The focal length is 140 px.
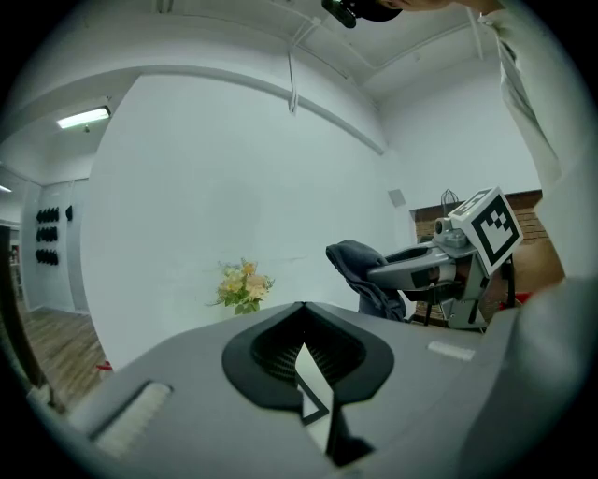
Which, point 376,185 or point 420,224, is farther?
point 420,224

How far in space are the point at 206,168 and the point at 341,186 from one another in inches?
33.09

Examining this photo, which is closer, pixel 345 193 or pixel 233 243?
pixel 233 243

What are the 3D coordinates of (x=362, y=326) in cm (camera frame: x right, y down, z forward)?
(3.5, 5.1, 6.9)

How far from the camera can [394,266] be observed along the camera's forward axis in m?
0.15

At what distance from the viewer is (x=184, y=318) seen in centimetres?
42.1

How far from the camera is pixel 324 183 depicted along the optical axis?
34.24 inches

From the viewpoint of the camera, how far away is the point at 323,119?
938 mm

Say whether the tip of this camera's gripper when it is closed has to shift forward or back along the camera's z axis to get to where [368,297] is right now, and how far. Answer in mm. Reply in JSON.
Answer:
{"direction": "forward", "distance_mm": 46}

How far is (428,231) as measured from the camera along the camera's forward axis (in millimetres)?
1346

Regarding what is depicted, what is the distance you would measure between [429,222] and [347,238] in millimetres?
1278

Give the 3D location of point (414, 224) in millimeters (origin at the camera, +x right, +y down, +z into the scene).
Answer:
(1417, -156, 1472)

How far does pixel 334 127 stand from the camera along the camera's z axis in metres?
1.00

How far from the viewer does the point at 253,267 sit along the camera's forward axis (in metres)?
0.43

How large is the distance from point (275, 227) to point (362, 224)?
28.97 inches

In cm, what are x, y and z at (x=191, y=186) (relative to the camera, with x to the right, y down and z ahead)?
(-44.3, -20.7, 47.0)

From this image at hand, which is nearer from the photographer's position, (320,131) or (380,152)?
(320,131)

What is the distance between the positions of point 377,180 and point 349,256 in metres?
1.51

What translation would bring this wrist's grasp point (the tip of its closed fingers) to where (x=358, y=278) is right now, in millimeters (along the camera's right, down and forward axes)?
(67, 0, 62)

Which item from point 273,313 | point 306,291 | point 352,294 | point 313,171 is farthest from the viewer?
point 352,294

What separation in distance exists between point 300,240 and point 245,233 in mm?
286

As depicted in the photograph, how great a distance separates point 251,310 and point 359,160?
1382mm

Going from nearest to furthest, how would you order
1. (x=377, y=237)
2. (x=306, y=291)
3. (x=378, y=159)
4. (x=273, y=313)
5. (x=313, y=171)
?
1. (x=273, y=313)
2. (x=306, y=291)
3. (x=313, y=171)
4. (x=377, y=237)
5. (x=378, y=159)

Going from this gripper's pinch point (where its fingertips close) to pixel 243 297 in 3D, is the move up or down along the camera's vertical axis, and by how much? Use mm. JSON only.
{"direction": "down", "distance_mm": 113}

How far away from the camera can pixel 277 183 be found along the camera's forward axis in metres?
0.69

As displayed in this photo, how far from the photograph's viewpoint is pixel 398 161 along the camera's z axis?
1.43 m

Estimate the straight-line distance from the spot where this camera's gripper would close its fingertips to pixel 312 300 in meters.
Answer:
0.71
